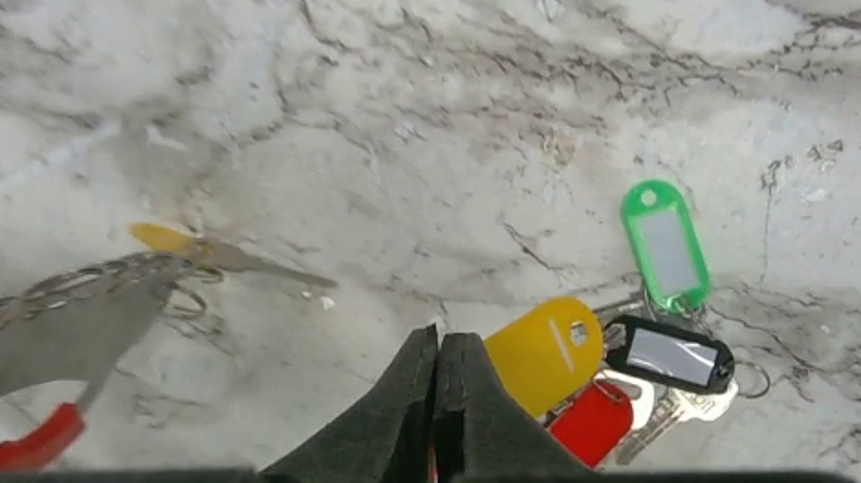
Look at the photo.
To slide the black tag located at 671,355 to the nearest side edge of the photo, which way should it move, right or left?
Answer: right
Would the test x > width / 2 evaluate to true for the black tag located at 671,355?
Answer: yes
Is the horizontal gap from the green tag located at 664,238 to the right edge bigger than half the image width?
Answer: no
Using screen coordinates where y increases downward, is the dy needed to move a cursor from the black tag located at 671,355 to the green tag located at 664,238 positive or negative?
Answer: negative
